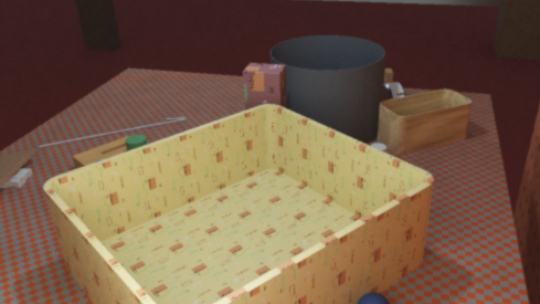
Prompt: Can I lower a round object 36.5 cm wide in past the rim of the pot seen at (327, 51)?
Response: nope

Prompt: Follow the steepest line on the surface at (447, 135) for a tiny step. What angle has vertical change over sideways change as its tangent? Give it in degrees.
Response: 90

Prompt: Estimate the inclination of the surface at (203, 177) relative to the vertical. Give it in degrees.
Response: 0

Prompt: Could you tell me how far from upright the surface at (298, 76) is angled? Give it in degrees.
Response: 0

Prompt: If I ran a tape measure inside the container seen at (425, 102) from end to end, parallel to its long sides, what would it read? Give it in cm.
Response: 17.3

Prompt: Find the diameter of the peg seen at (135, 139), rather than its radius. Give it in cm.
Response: 3.9

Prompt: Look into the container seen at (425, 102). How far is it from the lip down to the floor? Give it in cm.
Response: 7.9

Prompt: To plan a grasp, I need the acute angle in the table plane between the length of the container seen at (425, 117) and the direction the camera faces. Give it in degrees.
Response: 70

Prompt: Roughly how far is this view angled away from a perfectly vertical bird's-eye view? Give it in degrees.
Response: 62

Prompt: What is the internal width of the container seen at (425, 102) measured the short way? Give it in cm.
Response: 8.2

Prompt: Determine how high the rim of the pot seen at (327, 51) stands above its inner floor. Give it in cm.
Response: 16.4

